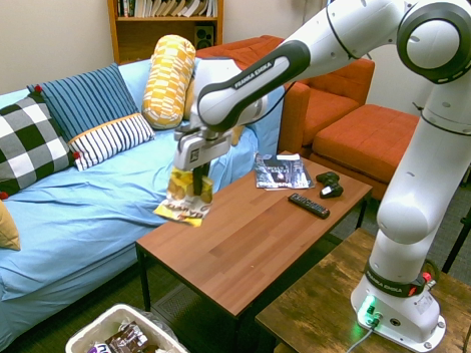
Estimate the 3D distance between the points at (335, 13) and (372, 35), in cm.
7.2
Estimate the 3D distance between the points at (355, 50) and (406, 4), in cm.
9.9
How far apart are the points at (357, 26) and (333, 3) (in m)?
0.06
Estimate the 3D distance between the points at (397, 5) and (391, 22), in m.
0.03
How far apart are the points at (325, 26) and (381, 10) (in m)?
0.09
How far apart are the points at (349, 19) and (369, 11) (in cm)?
3.2
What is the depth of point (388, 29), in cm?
66.3
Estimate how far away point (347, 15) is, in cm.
65.2
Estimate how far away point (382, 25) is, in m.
0.65
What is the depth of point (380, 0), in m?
0.63
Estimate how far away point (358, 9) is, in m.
0.64
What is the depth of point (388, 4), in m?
0.63
